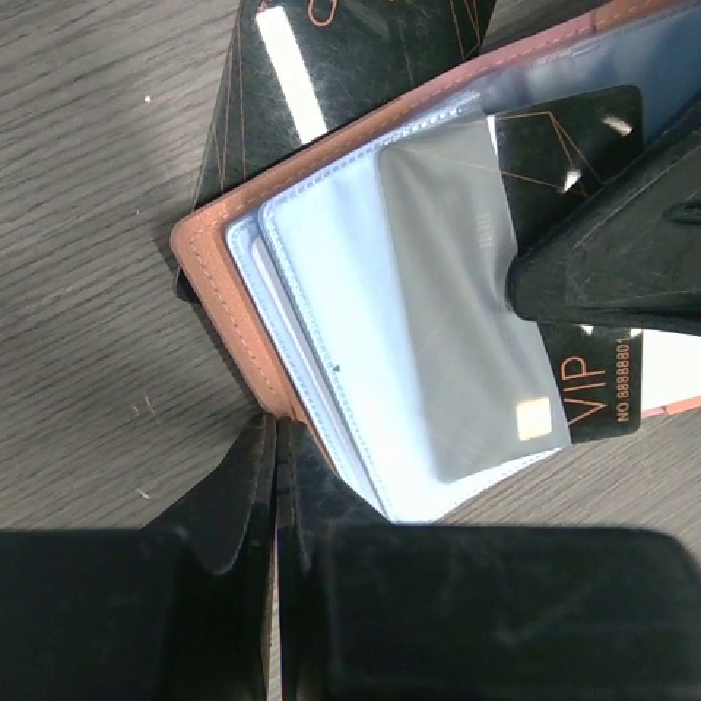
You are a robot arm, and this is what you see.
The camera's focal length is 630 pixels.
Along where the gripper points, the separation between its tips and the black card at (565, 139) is 1.5 in.
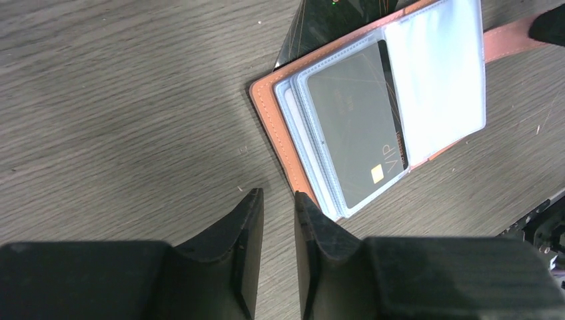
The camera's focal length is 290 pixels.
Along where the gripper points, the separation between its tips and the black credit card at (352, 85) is 2.0 in.
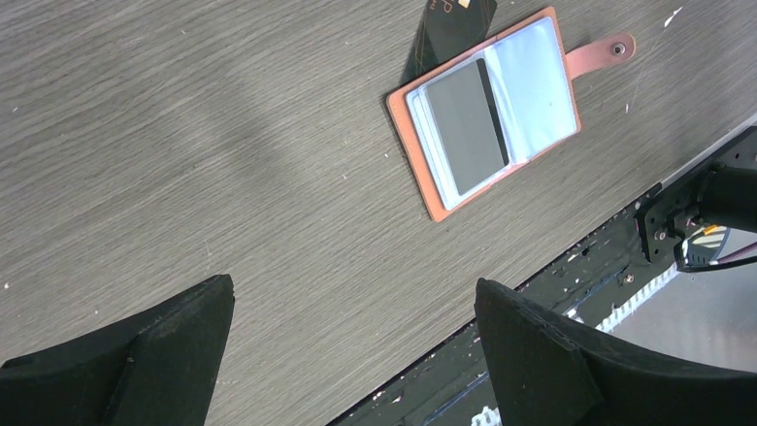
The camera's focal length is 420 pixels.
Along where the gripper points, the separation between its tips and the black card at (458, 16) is 8.7 in.
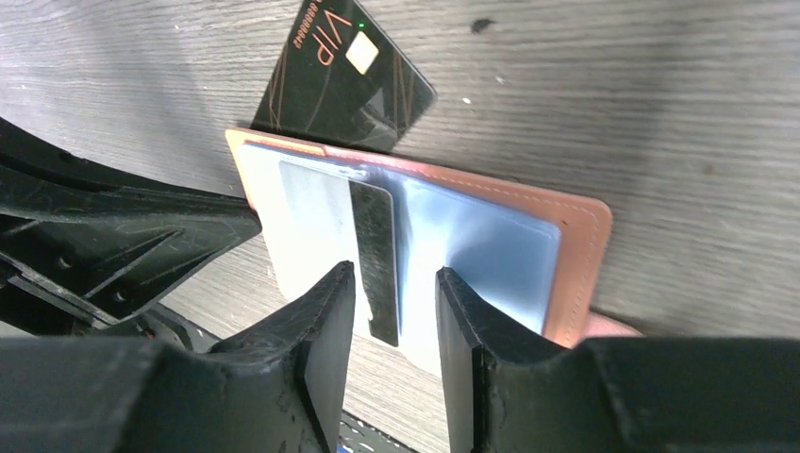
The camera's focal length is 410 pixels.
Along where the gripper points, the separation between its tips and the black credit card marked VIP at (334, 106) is 1.8 in.
